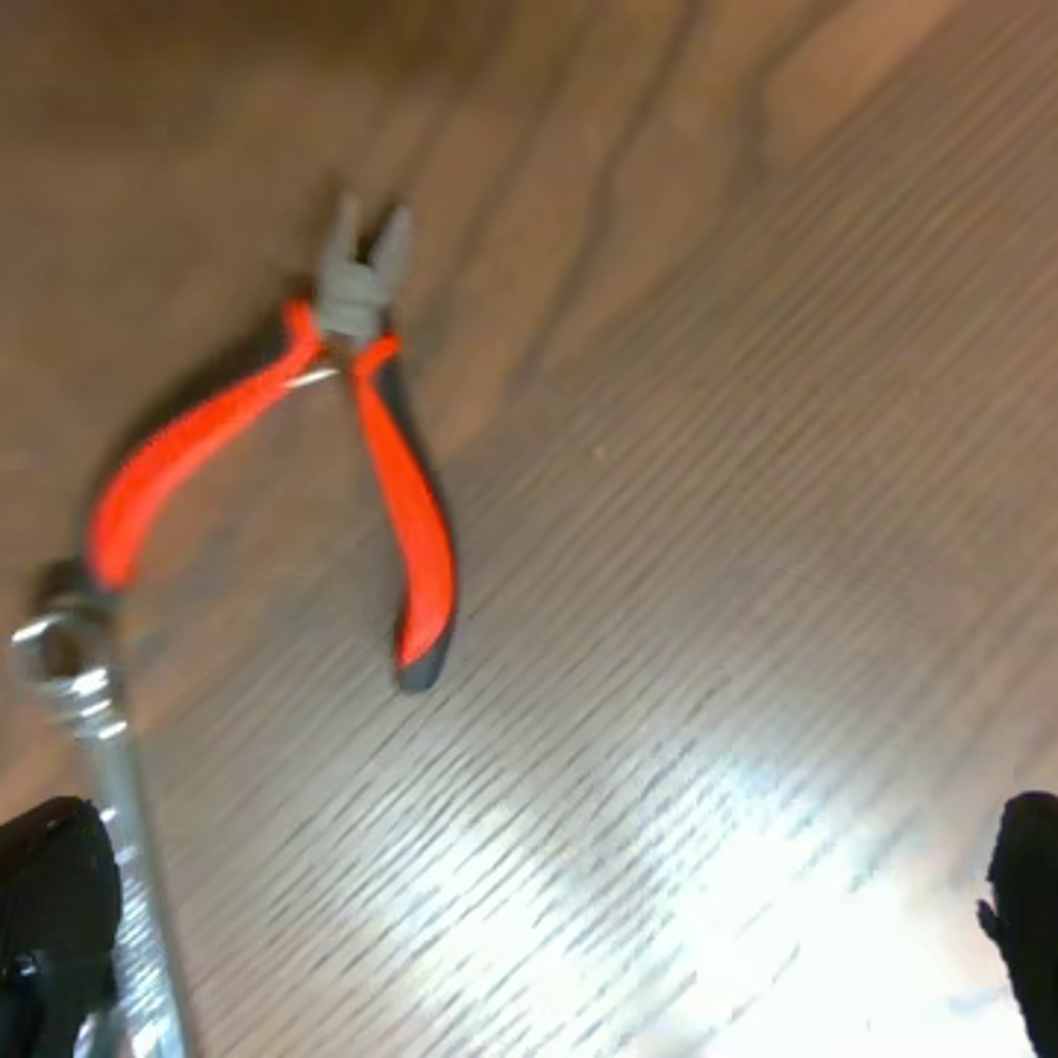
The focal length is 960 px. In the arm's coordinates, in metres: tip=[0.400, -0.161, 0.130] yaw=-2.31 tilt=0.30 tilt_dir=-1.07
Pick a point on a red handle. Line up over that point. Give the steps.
Red handle: pixel (201, 430)
Going straight down, the gripper lands at: (480, 590)
Error right in the picture ≈ -0.061 m
Error up in the picture ≈ 0.039 m
Picture right, in the arm's axes = (cos(yaw), sin(yaw)) = (cos(-2.31), sin(-2.31)) = (-0.674, -0.739)
Picture up, in the arm's axes = (-sin(yaw), cos(yaw)) = (0.739, -0.674)
Move = error right * picture right + error up * picture up = -0.061 * (-0.674, -0.739) + 0.039 * (0.739, -0.674) = (0.070, 0.019) m
New position = tip + move = (0.400, -0.161) + (0.070, 0.019) = (0.470, -0.142) m
Distance to move = sqrt(0.070^2 + 0.019^2) = 0.073 m
Already lined up (within 0.02 m)? 0.073 >= 0.02, so no
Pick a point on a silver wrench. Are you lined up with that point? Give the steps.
Silver wrench: pixel (57, 645)
Going straight down, the gripper lands at: (480, 590)
Error right in the picture ≈ -0.098 m
Error up in the picture ≈ -0.011 m
Picture right, in the arm's axes = (cos(yaw), sin(yaw)) = (cos(-2.31), sin(-2.31)) = (-0.674, -0.739)
Picture up, in the arm's axes = (-sin(yaw), cos(yaw)) = (0.739, -0.674)
Move = error right * picture right + error up * picture up = -0.098 * (-0.674, -0.739) + (-0.011) * (0.739, -0.674) = (0.058, 0.080) m
New position = tip + move = (0.400, -0.161) + (0.058, 0.080) = (0.458, -0.081) m
Distance to move = sqrt(0.058^2 + 0.080^2) = 0.099 m
Lined up (within 0.02 m)? 0.099 >= 0.02, so no
